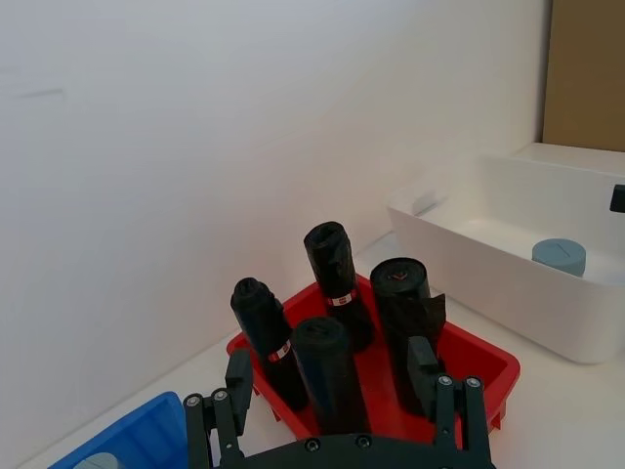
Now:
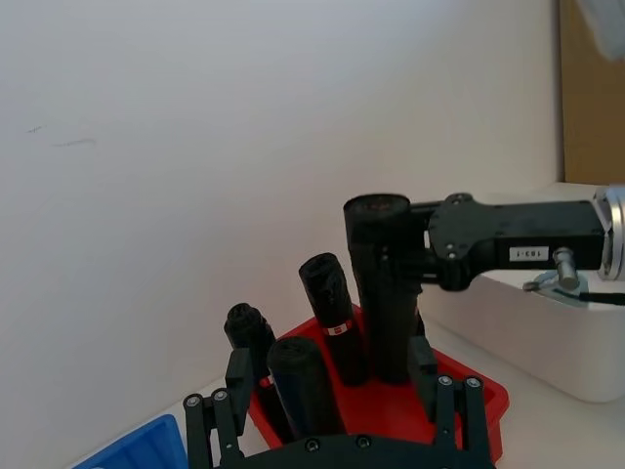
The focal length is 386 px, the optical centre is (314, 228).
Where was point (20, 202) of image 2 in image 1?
out of view
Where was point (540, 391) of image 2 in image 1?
[536, 353]
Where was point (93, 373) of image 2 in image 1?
[78, 350]
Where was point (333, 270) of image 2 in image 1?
[341, 240]
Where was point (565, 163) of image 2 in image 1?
[545, 124]
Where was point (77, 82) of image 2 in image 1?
[37, 19]
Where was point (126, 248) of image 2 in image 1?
[108, 217]
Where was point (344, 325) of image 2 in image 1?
[348, 296]
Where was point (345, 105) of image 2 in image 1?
[341, 57]
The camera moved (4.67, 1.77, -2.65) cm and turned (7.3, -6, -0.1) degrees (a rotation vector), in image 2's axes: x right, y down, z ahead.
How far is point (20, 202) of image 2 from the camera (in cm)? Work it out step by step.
In image 1: out of view, so can't triangulate
Depth ~ 40.0 cm
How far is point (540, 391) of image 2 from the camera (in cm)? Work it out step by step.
In image 1: (536, 353)
Lens distortion: small
With the camera's turn undone = (536, 353) rotated by (-7.3, 6, 0.1) degrees = (608, 422)
Parallax in x = 608 - 540 = 68 px
Pixels from centre = 608 - 314 = 294 px
Depth = (focal length * move right - pixels from centre * move ahead) / parallax = (386 * 4.67 - 294 * (-2.65)) / 68 = (1802.62 - (-779.1)) / 68 = 2581.72 / 68 = 38.0 cm
